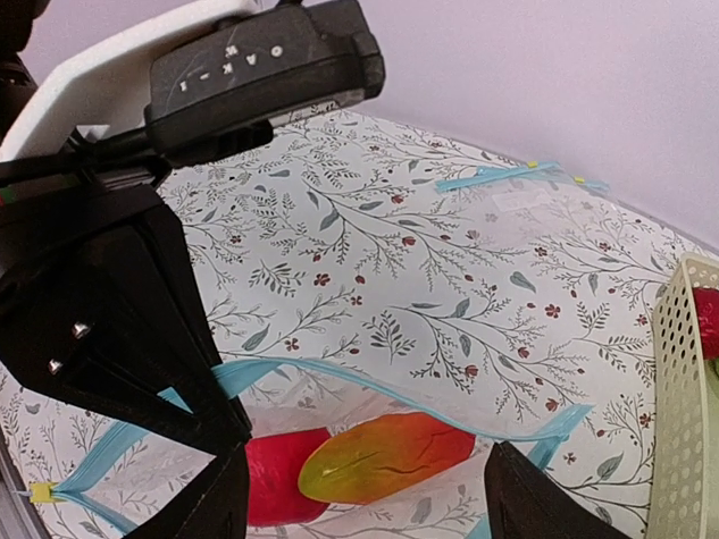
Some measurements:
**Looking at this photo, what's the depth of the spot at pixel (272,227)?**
The camera is separated from the spot at pixel (272,227) by 17.9 inches.

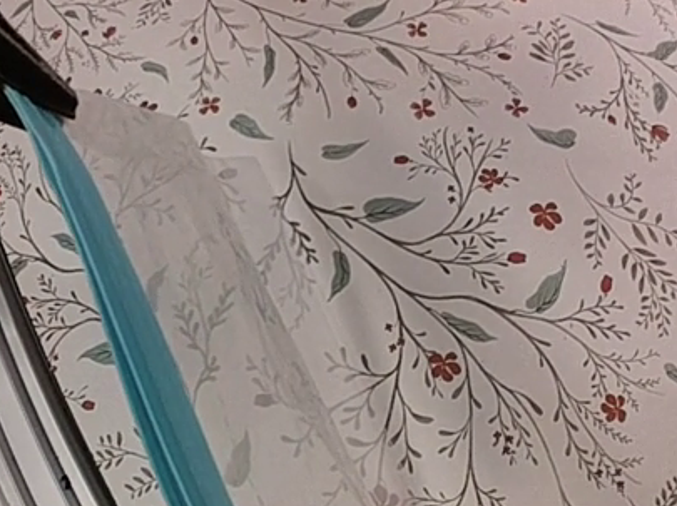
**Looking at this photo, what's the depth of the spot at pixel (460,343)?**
The camera is separated from the spot at pixel (460,343) by 10.8 inches.

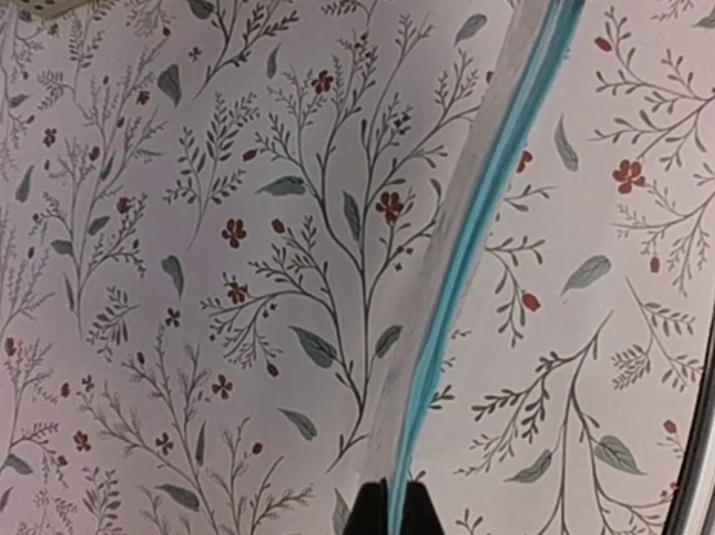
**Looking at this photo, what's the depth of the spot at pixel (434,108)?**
The camera is separated from the spot at pixel (434,108) by 11.1 inches.

